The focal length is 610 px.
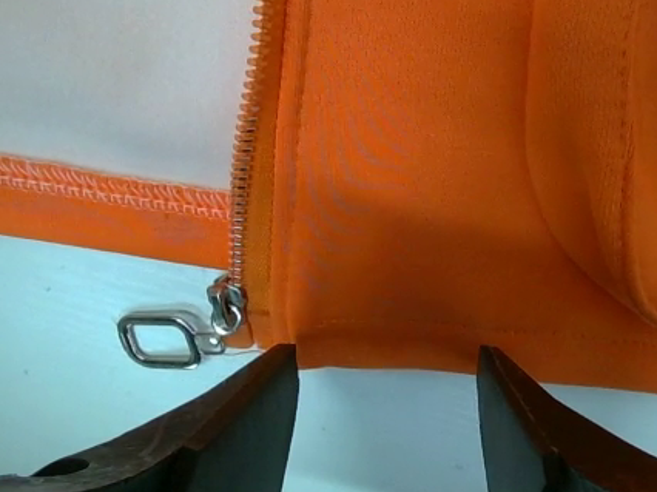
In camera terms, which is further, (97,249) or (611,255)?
(97,249)

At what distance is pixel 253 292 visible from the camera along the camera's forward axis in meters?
0.16

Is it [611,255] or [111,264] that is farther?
[111,264]

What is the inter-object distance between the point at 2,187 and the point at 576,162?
139 millimetres

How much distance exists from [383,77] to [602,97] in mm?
46

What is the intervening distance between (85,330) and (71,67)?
2.75 inches

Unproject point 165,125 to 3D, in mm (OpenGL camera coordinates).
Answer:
(-38, 28, -150)

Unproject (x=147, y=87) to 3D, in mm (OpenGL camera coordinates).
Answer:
(-41, 36, -147)

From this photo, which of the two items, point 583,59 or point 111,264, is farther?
point 111,264

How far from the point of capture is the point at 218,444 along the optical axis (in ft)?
0.29

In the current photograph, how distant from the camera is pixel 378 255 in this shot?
145 millimetres

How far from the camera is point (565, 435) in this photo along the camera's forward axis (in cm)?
8.4

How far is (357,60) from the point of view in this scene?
5.19 inches

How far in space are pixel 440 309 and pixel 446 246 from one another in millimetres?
18

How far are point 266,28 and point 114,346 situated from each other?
0.10m

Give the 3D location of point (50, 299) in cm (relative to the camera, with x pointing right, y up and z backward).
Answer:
(-7.5, -1.5, -17.4)

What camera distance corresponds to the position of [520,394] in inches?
4.05

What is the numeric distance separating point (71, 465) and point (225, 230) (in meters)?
0.08

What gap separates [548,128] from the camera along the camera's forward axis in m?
0.13

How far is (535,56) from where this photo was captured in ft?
0.40

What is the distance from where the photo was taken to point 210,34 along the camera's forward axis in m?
0.14
